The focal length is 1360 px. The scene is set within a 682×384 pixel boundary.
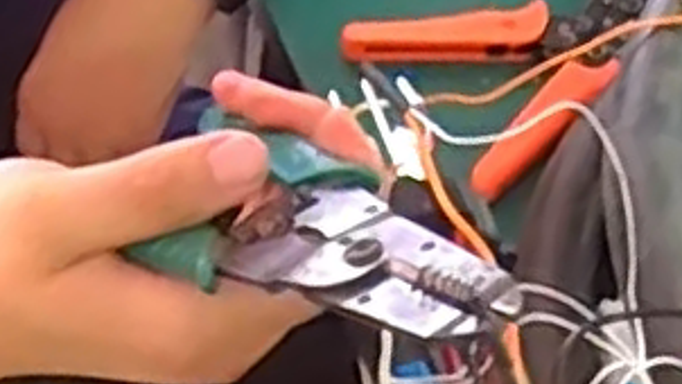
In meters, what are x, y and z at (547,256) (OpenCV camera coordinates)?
(0.096, 0.030, 0.624)

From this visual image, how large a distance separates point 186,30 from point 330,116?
15.36 inches

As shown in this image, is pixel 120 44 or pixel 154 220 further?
pixel 120 44

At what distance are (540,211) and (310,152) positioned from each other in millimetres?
276

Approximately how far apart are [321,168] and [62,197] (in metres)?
0.07

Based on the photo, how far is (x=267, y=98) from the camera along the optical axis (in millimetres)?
409

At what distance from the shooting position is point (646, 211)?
1.860 ft

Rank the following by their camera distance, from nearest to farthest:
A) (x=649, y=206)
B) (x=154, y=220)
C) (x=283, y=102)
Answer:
(x=154, y=220)
(x=283, y=102)
(x=649, y=206)

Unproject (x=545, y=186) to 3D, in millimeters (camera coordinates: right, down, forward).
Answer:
(100, -3, 656)

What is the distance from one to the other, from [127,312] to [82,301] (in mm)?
12

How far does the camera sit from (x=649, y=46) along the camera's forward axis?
0.62m

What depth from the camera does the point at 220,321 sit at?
0.38 meters

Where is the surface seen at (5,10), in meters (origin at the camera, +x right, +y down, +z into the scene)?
(-0.213, -0.116, 0.885)

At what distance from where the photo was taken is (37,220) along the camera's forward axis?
14.25 inches

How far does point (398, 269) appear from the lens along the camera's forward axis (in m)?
0.33

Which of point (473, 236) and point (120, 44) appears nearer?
point (473, 236)

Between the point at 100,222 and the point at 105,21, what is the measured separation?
0.42m

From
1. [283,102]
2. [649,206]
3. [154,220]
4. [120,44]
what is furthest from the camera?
[120,44]

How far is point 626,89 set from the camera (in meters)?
0.61

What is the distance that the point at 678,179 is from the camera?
1.929 feet

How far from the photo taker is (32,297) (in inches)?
14.68

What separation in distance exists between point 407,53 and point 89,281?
15.24 inches

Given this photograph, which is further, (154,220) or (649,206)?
(649,206)
